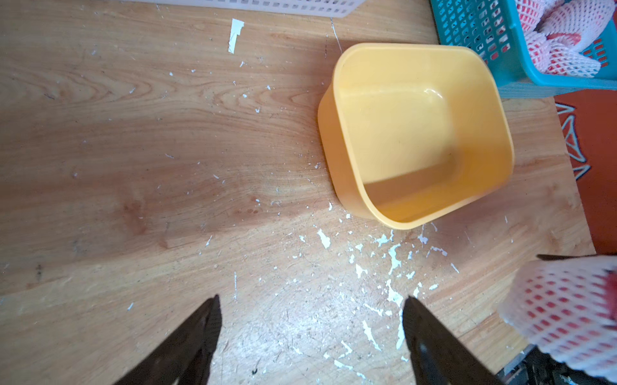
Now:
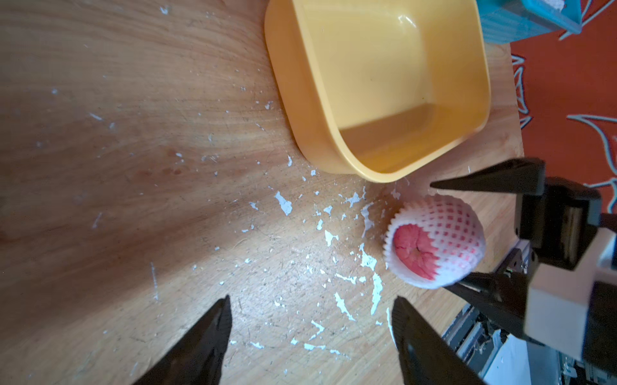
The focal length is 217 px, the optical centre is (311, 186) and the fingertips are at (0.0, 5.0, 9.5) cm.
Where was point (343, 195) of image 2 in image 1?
[373, 236]
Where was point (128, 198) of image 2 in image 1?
[226, 227]
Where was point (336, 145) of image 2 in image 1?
[362, 198]
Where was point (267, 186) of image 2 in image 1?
[312, 224]
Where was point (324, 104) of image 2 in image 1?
[354, 167]
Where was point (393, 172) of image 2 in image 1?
[411, 221]
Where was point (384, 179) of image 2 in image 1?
[403, 227]
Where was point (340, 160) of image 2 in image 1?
[366, 209]
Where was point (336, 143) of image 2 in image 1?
[362, 196]
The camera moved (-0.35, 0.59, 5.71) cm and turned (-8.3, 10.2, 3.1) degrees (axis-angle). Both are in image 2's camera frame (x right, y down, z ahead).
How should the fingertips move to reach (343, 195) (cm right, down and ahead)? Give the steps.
In image 1: (373, 236)
Lens distortion: small
Corrected for the turn = (373, 236) rotated by (8.3, -10.2, -3.1) degrees = (334, 200)
Disparity in x = 334 - 343 = -9 px, too small to triangulate
Depth by eye ≈ 20.8 cm
Right of the camera = (x - centre x) · depth / focal length = (343 - 311) · 20.8 / 217 = 3.1 cm
Down from the camera = (y - centre y) · depth / focal length = (195 - 186) · 20.8 / 217 = 0.9 cm
From the fingertips = (right, down, depth) - fingertips = (3.1, 0.9, 20.8) - (0.0, 5.0, 9.5) = (3.1, -4.1, 11.3) cm
Between the fingers? no
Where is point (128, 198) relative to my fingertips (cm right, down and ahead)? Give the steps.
In image 1: (226, 227)
Lens distortion: small
Corrected for the turn = (226, 227) rotated by (8.3, -10.2, -3.1) degrees = (182, 203)
Disparity in x = 182 - 128 = 54 px
Pixels from centre = 182 - 311 = -129 px
Depth = (focal length · move right - pixels from centre · move ahead) / disparity = (217 · (-0.35) - (-129) · 5.71) / 54 = (-75.95 - (-736.59)) / 54 = 660.64 / 54 = 12.2 cm
Right of the camera = (x - centre x) · depth / focal length = (128 - 311) · 12.2 / 217 = -10.3 cm
Down from the camera = (y - centre y) · depth / focal length = (198 - 186) · 12.2 / 217 = 0.7 cm
From the fingertips = (right, down, depth) - fingertips = (-10.3, 0.7, 12.2) - (0.0, 5.0, 9.5) = (-10.3, -4.3, 2.7) cm
Between the fingers? no
